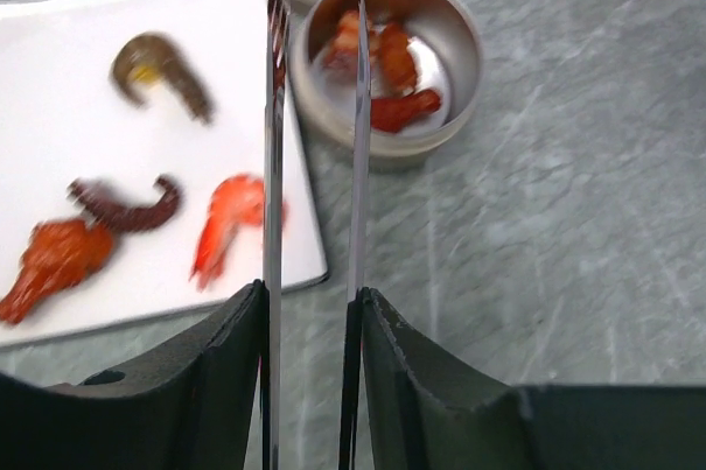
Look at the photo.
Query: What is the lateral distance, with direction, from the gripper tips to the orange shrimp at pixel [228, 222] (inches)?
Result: 2.2 inches left.
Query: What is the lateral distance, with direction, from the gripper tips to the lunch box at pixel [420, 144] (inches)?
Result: 2.2 inches right.
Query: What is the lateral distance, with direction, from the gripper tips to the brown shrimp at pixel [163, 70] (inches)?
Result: 4.1 inches left.
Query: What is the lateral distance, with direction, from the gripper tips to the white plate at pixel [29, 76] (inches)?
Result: 7.2 inches left.
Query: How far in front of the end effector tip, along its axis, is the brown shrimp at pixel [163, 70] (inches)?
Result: 7.3 inches.
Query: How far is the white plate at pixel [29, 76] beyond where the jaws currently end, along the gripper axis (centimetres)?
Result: Close to 17.5 centimetres.
